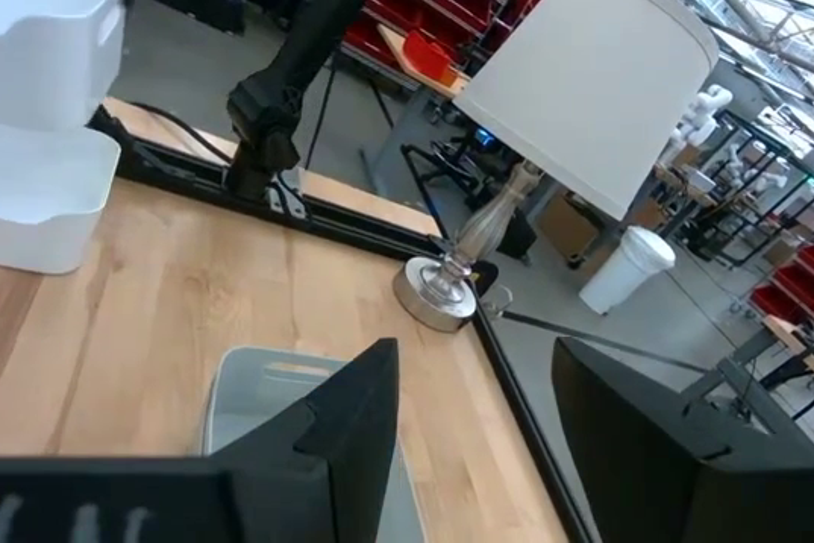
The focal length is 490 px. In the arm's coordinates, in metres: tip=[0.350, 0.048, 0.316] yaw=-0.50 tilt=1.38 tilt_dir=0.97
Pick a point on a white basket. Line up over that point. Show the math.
White basket: pixel (29, 47)
Going straight down, the gripper lands: below the image
Gap right in the image ~ -0.236 m
Gap up in the image ~ 0.237 m
Image right, in the arm's axes = (cos(yaw), sin(yaw)) = (cos(-0.50), sin(-0.50)) = (0.878, -0.479)
Image up, in the arm's axes = (-sin(yaw), cos(yaw)) = (0.479, 0.878)
Move = gap right * image right + gap up * image up = -0.236 * (0.878, -0.479) + 0.237 * (0.479, 0.878) = (-0.094, 0.321) m
Target = tip + move = (0.350, 0.048) + (-0.094, 0.321) = (0.256, 0.369) m
Distance to move = sqrt((-0.094)**2 + 0.321**2) = 0.334 m
Lined up already (within 0.02 m)? 0.334 >= 0.02, so no
